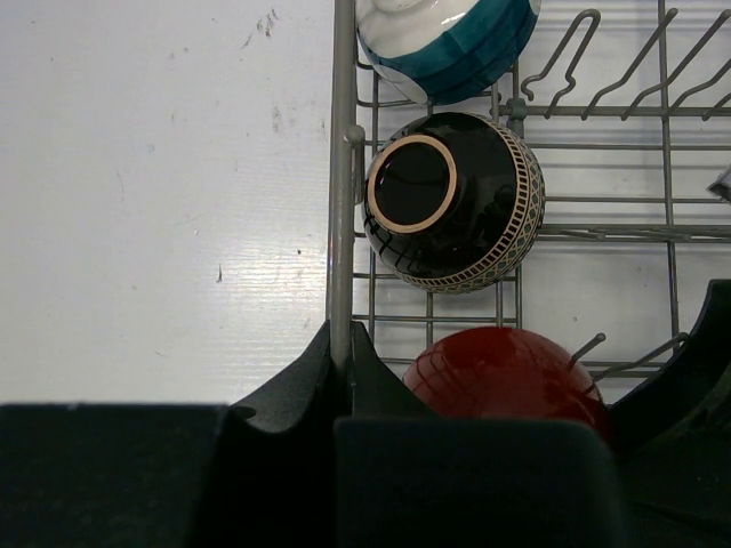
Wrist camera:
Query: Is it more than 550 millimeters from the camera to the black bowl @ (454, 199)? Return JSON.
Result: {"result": false}
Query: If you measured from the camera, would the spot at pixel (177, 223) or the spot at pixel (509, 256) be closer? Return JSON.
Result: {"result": "spot at pixel (509, 256)"}
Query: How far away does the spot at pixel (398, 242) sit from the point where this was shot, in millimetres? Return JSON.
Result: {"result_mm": 250}
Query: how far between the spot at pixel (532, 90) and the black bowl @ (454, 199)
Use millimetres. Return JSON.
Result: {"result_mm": 182}
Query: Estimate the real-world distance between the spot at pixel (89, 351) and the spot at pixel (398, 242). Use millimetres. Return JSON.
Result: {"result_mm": 267}
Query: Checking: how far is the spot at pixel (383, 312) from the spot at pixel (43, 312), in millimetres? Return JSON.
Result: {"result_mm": 271}
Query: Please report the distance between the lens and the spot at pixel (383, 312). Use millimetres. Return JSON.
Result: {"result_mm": 341}
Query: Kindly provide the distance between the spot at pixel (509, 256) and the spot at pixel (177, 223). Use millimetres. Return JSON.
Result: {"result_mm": 257}
